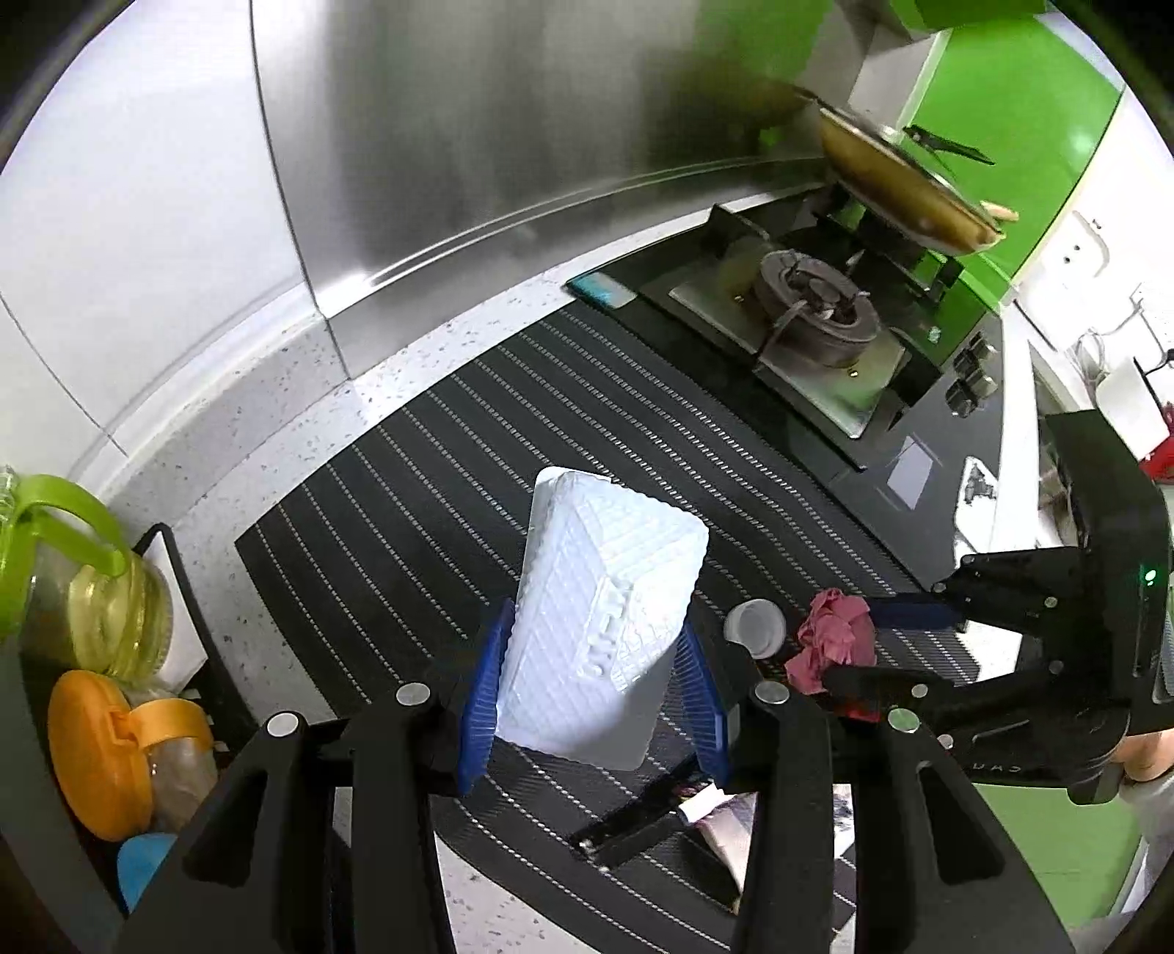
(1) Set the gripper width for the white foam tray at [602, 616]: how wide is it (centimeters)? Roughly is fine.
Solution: 4 cm
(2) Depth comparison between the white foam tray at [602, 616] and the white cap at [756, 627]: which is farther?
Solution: the white cap
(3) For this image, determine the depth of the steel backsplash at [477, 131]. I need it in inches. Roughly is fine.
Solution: 8 in
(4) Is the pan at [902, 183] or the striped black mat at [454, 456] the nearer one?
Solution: the striped black mat
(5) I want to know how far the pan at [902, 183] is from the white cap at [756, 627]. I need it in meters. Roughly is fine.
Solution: 0.53 m
